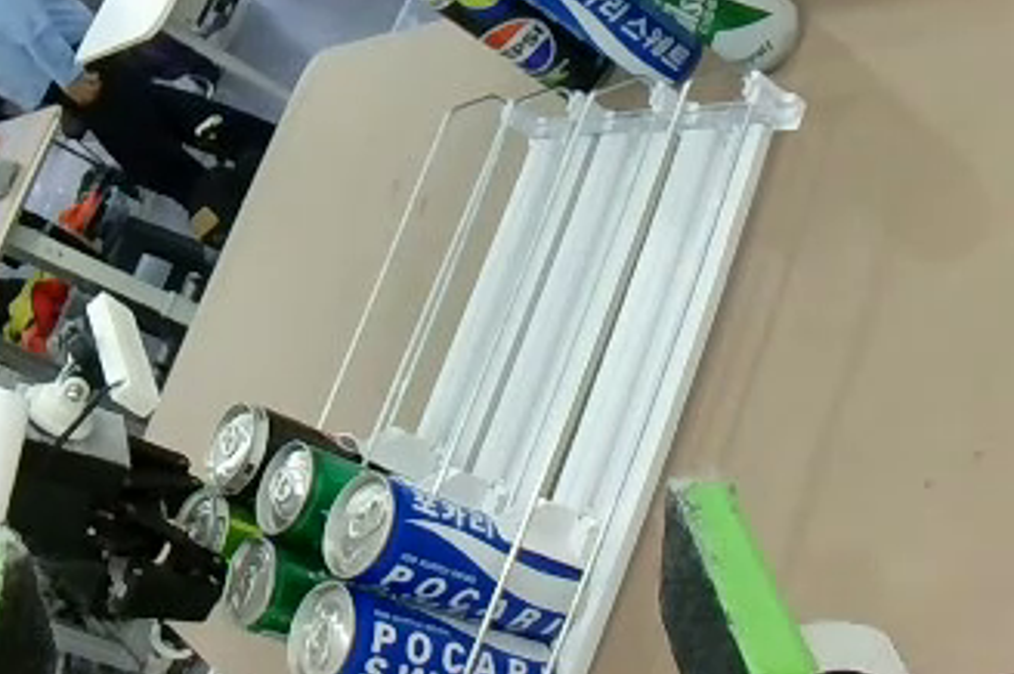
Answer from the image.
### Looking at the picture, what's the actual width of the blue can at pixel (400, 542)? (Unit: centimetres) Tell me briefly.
It measures about 5.1 centimetres.

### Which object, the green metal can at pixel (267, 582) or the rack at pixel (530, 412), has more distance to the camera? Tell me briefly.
The rack is further away.

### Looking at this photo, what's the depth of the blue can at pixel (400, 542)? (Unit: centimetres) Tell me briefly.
It's about 49.5 centimetres away.

